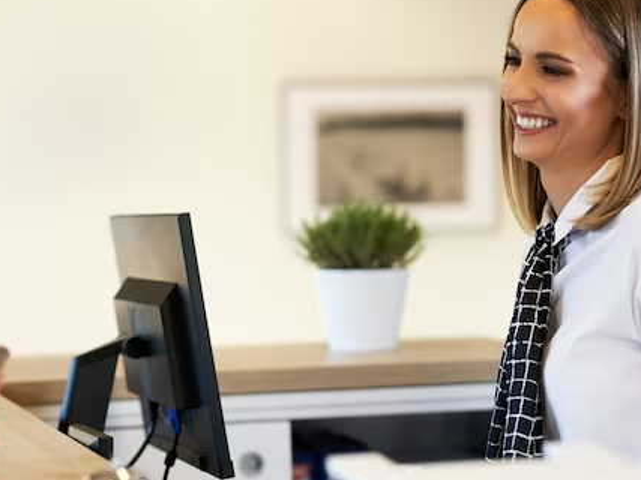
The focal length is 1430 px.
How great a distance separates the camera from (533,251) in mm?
2459

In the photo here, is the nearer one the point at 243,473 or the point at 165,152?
the point at 243,473

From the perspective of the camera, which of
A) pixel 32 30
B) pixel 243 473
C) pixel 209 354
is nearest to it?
pixel 209 354

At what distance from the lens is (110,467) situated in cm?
189

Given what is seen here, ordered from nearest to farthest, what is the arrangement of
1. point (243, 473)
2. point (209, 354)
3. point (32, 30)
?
point (209, 354), point (243, 473), point (32, 30)

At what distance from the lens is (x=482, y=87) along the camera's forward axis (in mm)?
5767

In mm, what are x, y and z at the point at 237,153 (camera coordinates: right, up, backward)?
(-319, 334, -5525)

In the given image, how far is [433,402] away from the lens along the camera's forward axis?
3062mm

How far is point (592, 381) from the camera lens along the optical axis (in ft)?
7.29

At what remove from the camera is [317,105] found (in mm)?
5586

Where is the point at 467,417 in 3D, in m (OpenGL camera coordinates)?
(0.33, -0.39, -3.19)

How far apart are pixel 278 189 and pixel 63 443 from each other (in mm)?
3519

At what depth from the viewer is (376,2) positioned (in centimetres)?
568

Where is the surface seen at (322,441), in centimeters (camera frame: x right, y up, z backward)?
(0, -44, -312)

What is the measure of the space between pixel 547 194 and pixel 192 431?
820mm

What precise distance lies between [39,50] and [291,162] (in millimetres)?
1057

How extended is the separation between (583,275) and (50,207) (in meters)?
3.32

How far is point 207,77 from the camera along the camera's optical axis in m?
5.49

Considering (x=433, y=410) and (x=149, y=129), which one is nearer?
(x=433, y=410)

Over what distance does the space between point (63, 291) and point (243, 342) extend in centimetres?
73

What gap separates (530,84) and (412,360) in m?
0.86

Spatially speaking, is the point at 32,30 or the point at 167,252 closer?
the point at 167,252

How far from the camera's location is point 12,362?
3261mm
